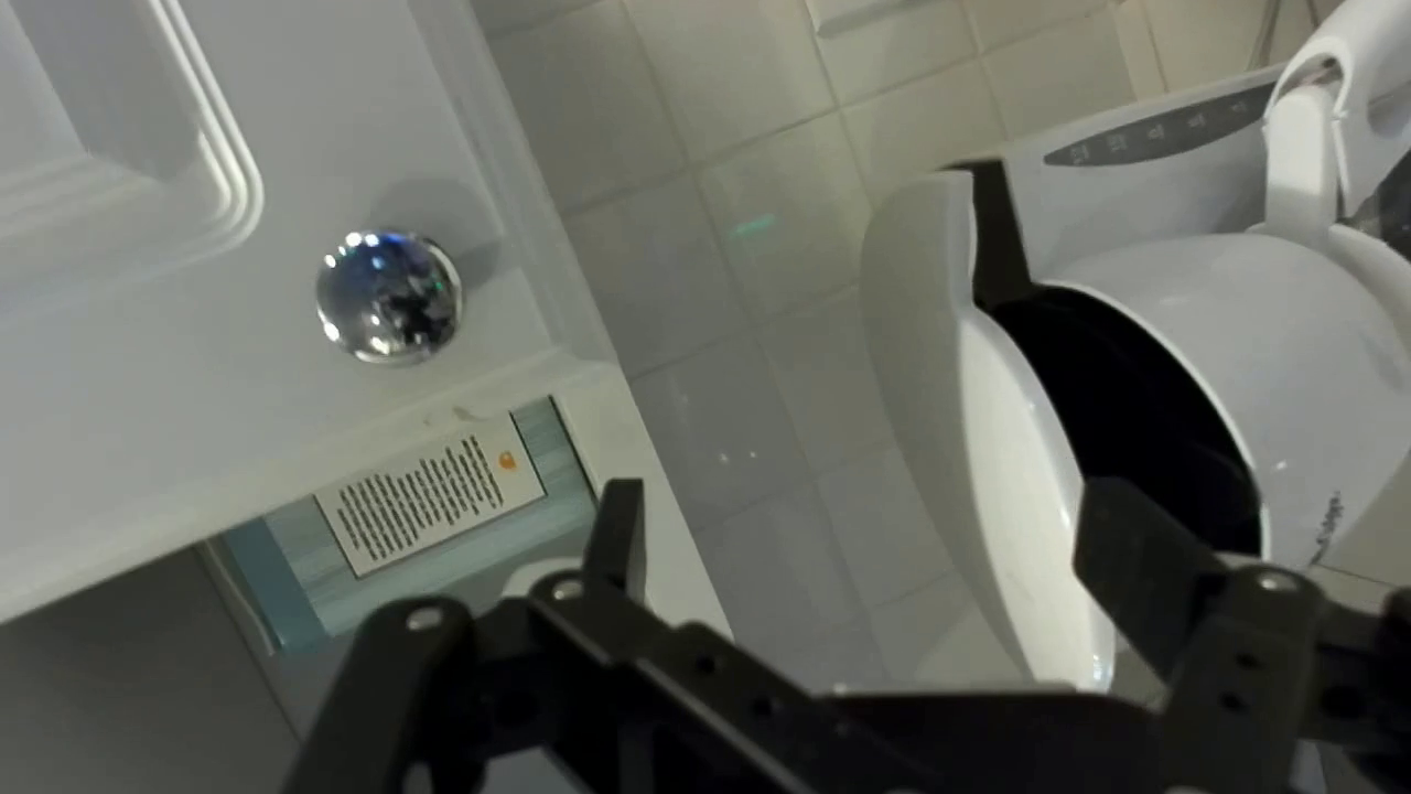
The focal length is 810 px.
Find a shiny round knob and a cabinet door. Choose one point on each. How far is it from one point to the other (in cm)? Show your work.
Shiny round knob: at (389, 297), depth ≈ 18.0 cm
Cabinet door: at (221, 363), depth ≈ 18.7 cm
Gap in the image plane ≈ 4.4 cm
Depth gap = 18.7 - 18.0 = 0.7 cm
Total distance = sqrt(gap in the image plane^2 + depth gap^2) = sqrt(4.4^2 + 0.7^2) = 4.5 cm
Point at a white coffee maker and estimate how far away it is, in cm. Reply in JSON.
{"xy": [1224, 299], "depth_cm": 26.1}
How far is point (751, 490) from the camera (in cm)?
54.4
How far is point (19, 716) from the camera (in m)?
0.304
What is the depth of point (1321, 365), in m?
0.254
